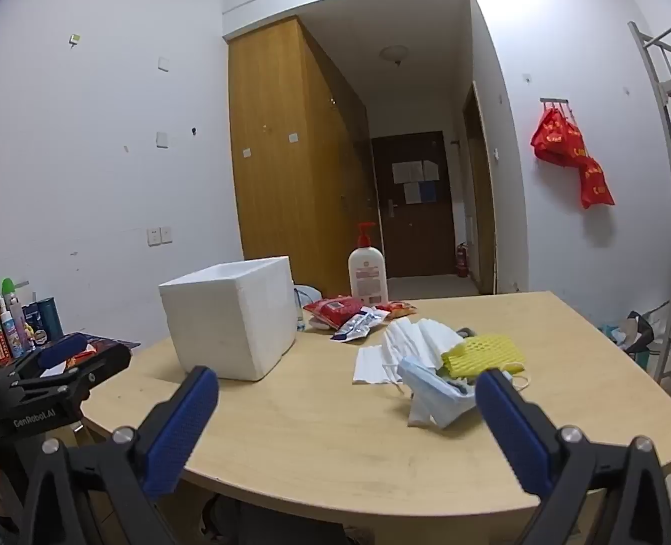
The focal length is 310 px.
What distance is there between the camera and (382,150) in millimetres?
4132

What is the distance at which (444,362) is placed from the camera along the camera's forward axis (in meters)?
0.371

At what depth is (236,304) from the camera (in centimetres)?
41.0

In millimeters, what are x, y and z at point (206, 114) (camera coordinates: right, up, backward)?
(-861, 1050, -1722)

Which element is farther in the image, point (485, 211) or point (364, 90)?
point (364, 90)

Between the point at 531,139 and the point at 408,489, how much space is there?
5.998ft

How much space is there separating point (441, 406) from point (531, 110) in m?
1.817

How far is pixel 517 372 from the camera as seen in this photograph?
0.342 m

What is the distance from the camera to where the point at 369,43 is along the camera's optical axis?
2234mm

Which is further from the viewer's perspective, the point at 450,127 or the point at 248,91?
the point at 450,127

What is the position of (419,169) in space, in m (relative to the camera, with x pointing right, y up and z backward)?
(1.162, 1.453, -4.033)

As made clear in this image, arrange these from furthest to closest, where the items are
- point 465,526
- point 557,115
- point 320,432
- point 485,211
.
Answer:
point 485,211, point 557,115, point 320,432, point 465,526

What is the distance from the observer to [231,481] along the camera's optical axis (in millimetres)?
230

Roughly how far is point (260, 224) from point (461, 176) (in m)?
2.960

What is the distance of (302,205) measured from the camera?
6.389ft

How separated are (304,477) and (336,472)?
0.030m

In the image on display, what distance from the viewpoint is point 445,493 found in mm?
190
